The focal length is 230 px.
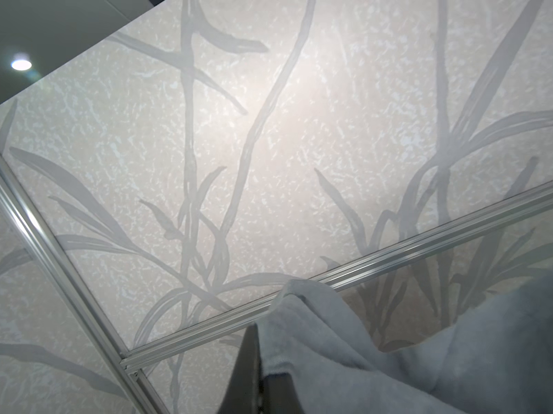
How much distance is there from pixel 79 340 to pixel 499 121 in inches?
35.93

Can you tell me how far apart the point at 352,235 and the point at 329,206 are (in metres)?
0.07

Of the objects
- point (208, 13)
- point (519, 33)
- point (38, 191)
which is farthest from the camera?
point (38, 191)

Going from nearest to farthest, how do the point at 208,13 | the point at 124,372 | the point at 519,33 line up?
the point at 208,13 < the point at 519,33 < the point at 124,372

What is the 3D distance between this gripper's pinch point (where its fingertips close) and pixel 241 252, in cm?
40.2

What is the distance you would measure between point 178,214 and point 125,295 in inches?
8.81

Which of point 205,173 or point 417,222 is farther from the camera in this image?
point 417,222

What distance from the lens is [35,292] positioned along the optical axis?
16.71 inches

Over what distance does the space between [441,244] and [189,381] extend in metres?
0.63

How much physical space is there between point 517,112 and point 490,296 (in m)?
0.35

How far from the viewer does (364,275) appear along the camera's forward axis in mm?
469

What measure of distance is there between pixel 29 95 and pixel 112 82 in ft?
0.52

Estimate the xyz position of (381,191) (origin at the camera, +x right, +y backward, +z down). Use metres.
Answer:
(0.203, -0.466, -0.029)

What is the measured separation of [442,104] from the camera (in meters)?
0.43

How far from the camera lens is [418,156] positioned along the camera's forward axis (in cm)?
45.2

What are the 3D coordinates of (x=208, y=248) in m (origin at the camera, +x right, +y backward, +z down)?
(-0.144, -0.484, 0.082)

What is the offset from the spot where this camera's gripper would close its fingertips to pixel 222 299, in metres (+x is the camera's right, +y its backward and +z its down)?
(-0.115, -0.418, 0.142)

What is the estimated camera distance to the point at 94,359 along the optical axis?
1.582 feet

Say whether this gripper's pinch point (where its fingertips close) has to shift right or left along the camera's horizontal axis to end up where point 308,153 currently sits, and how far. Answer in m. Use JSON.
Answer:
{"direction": "right", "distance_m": 0.066}

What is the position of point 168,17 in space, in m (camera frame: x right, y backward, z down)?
(-0.184, -0.381, -0.299)

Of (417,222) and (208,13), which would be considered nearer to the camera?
(208,13)

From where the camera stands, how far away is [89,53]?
1.277 ft

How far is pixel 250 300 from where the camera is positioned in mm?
515

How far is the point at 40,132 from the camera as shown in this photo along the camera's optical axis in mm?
417

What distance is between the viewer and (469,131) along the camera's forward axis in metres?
0.44

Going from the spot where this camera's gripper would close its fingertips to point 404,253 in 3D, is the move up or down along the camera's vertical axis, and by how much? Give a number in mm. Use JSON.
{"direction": "down", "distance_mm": 33}

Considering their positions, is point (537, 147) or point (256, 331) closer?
point (256, 331)
